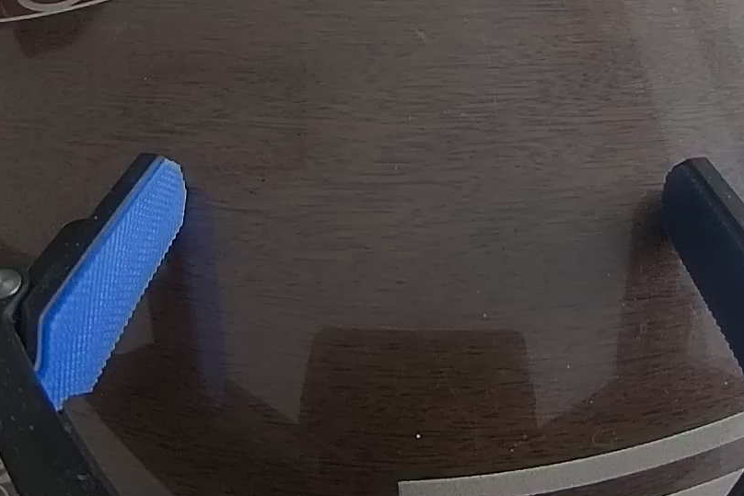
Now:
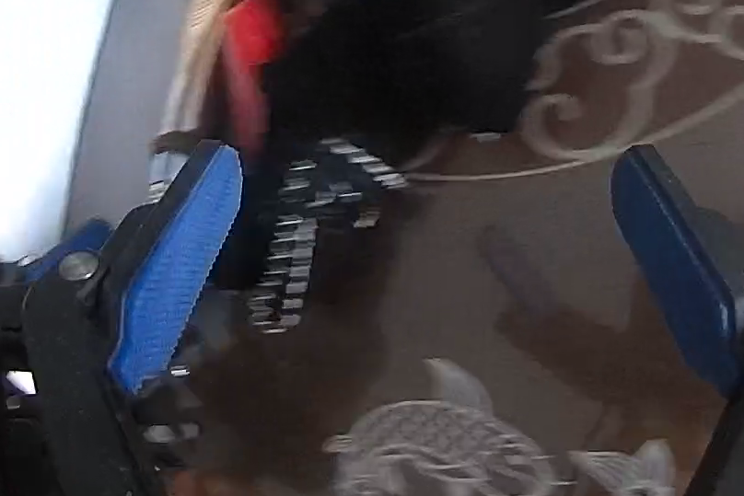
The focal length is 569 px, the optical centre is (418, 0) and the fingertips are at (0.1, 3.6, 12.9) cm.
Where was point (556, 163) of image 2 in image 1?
[21, 14]
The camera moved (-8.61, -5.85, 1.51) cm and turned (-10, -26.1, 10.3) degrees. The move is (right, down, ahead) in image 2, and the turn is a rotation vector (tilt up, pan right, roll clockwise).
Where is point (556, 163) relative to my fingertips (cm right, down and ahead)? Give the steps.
In image 1: (21, 14)
Lens distortion: too large to triangulate
Depth by eye ≈ 16.3 cm
Right of the camera ≈ 4.2 cm
Down from the camera ≈ 4.9 cm
From the fingertips = (right, down, depth) - fingertips = (4.2, 4.9, 16.3) - (0.1, 3.6, 12.9) = (4.1, 1.3, 3.4) cm
Between the fingers? no
